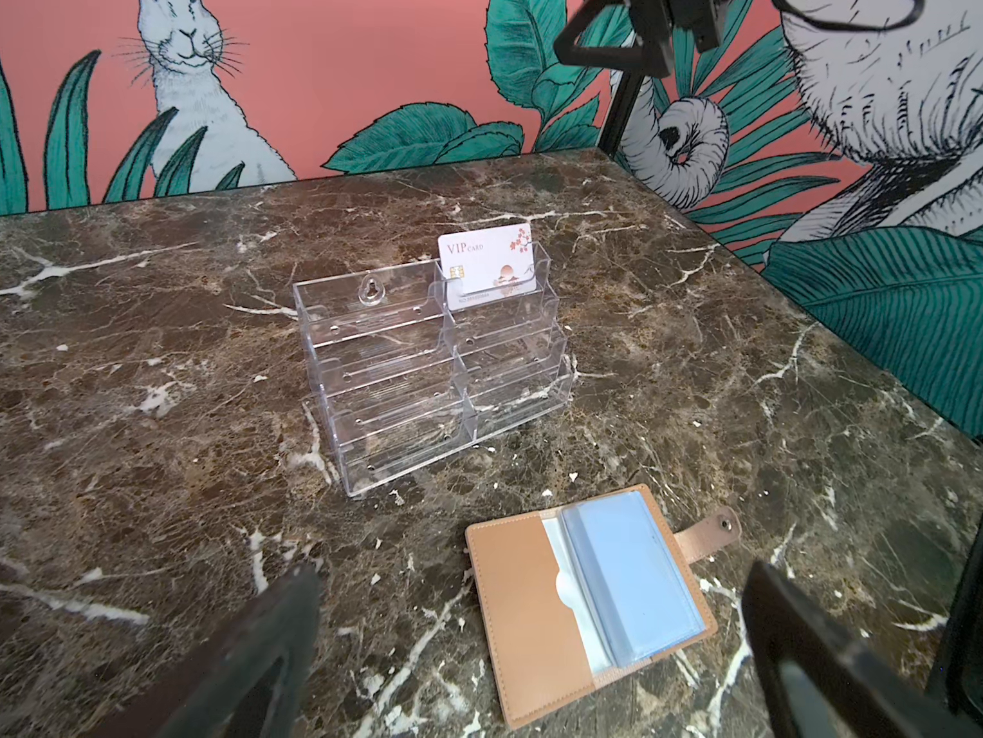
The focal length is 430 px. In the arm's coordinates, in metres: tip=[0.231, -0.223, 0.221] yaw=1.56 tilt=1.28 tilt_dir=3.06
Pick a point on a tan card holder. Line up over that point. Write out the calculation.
Tan card holder: at (540, 661)
Going straight down, the gripper lands at: (431, 730)
Error right in the image ≈ 0.060 m
Error up in the image ≈ 0.029 m
Image right, in the arm's axes = (cos(yaw), sin(yaw)) = (cos(1.56), sin(1.56)) = (0.011, 1.000)
Image up, in the arm's axes = (-sin(yaw), cos(yaw)) = (-1.000, 0.011)
Move = error right * image right + error up * image up = 0.060 * (0.011, 1.000) + 0.029 * (-1.000, 0.011) = (-0.028, 0.060) m
New position = tip + move = (0.231, -0.223) + (-0.028, 0.060) = (0.203, -0.163) m
Distance to move = sqrt((-0.028)^2 + 0.060^2) = 0.066 m
Lined up already (within 0.02 m)? 0.066 >= 0.02, so no
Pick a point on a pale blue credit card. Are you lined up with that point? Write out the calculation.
Pale blue credit card: at (630, 578)
Going straight down, the gripper lands at: (431, 730)
Error right in the image ≈ 0.126 m
Error up in the image ≈ 0.076 m
Image right, in the arm's axes = (cos(yaw), sin(yaw)) = (cos(1.56), sin(1.56)) = (0.011, 1.000)
Image up, in the arm's axes = (-sin(yaw), cos(yaw)) = (-1.000, 0.011)
Move = error right * image right + error up * image up = 0.126 * (0.011, 1.000) + 0.076 * (-1.000, 0.011) = (-0.075, 0.127) m
New position = tip + move = (0.231, -0.223) + (-0.075, 0.127) = (0.156, -0.096) m
Distance to move = sqrt((-0.075)^2 + 0.127^2) = 0.147 m
Lined up (within 0.02 m)? 0.147 >= 0.02, so no
